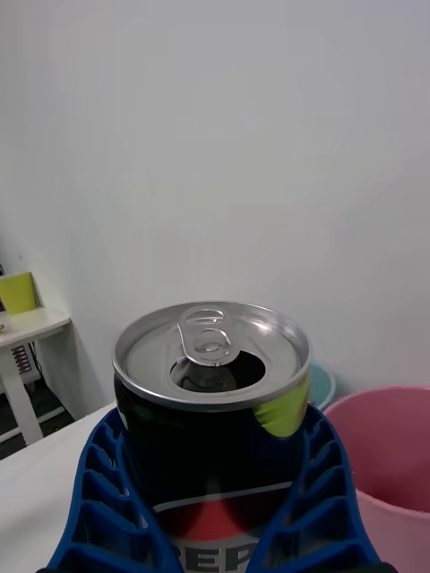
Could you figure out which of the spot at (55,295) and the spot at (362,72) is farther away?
spot at (55,295)

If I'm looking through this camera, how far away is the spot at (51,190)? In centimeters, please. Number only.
117.5

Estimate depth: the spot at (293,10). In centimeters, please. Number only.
37.0

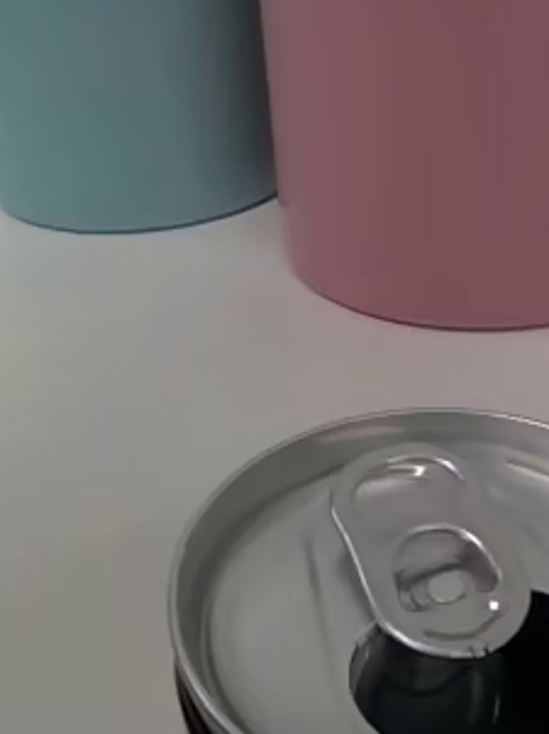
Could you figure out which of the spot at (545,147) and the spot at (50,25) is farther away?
spot at (50,25)

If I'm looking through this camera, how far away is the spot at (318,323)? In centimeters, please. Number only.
33.7

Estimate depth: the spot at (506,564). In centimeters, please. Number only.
9.1

